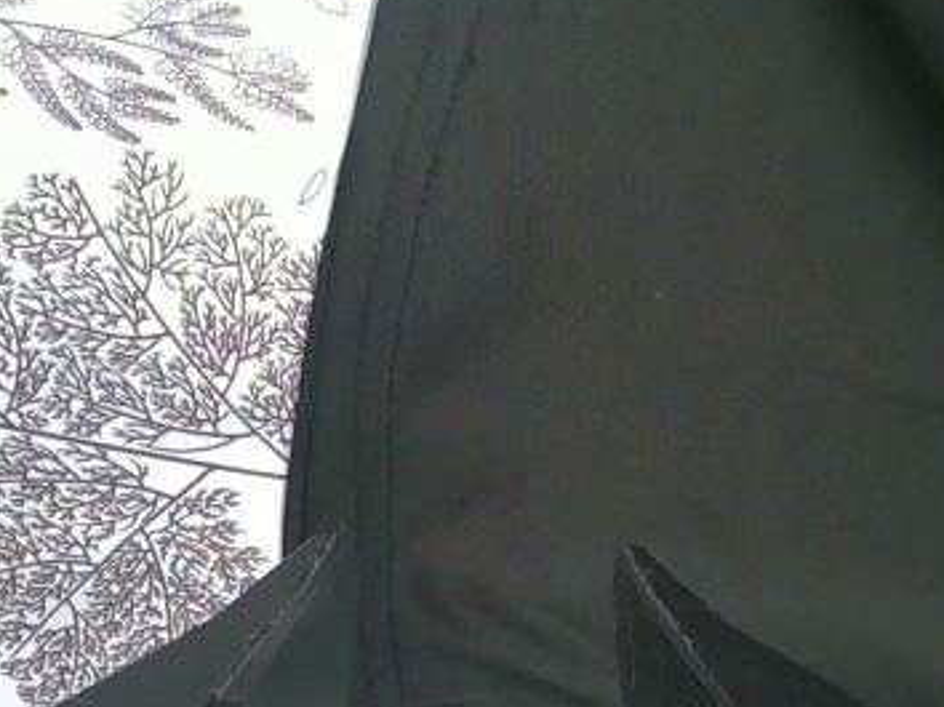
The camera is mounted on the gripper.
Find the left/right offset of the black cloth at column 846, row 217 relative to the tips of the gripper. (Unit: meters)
right by 0.070 m
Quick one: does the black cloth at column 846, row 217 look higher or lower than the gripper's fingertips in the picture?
higher
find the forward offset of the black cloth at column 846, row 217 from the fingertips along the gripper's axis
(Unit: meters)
0.079 m
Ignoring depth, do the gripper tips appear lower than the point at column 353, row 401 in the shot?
yes
